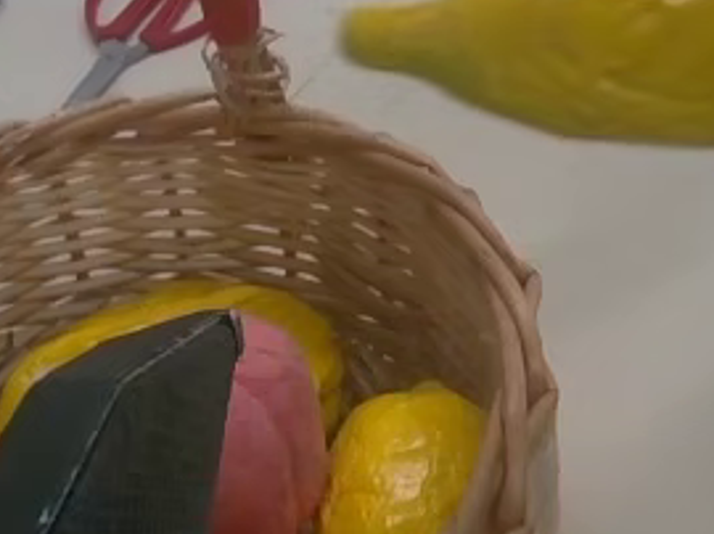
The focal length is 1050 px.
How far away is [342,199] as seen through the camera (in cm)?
29.8

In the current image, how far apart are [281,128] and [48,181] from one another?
0.072m

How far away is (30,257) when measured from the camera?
1.058 feet

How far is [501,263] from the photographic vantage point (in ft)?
0.795

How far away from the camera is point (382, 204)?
0.940ft

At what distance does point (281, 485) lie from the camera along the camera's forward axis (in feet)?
0.798

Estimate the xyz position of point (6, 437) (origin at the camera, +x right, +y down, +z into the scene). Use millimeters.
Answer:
(-24, 12, 74)

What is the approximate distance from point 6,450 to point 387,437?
193 millimetres

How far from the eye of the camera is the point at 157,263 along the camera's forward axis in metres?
0.337

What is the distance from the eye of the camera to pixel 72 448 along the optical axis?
0.231 ft

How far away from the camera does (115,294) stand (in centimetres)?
33.8

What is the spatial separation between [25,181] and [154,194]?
3.6cm

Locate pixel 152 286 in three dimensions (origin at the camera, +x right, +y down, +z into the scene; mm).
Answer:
(-64, 6, 340)

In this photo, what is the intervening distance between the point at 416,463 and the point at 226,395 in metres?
0.160

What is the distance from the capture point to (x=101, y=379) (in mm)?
78

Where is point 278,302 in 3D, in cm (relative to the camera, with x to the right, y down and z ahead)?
(-2.3, 1.1, 32.7)
